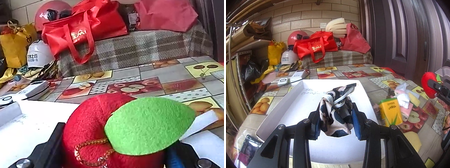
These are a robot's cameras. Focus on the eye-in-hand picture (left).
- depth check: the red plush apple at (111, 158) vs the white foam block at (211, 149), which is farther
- The white foam block
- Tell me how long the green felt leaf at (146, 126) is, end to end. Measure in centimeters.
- 4.2 centimeters
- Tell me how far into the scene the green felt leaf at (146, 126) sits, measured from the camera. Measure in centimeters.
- 8.7 centimeters
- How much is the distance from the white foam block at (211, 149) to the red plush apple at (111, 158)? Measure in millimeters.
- 191 millimeters
